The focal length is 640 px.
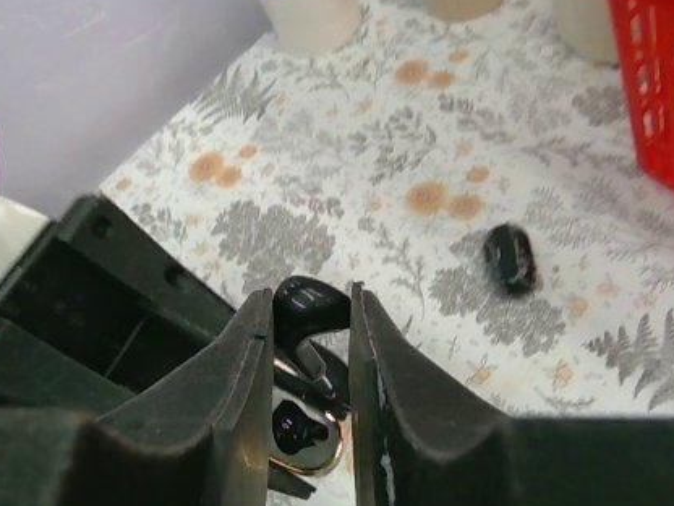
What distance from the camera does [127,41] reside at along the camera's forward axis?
0.79 metres

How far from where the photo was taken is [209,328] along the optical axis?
0.24 metres

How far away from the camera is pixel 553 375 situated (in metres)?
0.50

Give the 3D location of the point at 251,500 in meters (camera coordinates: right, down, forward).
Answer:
(-0.011, 0.033, 0.085)

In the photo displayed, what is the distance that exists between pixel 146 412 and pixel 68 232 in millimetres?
167

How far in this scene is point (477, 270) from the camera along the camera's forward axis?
56.7cm

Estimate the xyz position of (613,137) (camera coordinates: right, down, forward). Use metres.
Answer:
(0.257, -0.108, 0.592)

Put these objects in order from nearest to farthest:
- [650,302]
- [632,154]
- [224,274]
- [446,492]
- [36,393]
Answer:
[446,492] < [36,393] < [650,302] < [632,154] < [224,274]

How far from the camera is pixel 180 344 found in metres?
0.27

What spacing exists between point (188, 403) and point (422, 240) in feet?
1.74

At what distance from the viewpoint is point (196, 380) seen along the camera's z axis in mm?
91

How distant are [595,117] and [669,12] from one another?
25.0 centimetres

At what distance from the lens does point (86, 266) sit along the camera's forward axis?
0.783ft

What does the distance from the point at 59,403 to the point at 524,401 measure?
0.37 m

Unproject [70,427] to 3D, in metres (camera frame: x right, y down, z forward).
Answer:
(-0.014, 0.009, 0.034)

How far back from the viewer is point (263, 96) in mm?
792

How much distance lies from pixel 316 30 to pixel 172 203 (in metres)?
0.27

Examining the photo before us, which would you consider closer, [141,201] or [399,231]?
[399,231]

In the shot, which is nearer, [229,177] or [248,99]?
[229,177]

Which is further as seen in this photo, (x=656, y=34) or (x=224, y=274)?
(x=224, y=274)

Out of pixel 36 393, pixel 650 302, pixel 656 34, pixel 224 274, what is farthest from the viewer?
pixel 224 274

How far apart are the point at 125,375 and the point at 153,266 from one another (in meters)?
0.05

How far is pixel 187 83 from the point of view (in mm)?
881
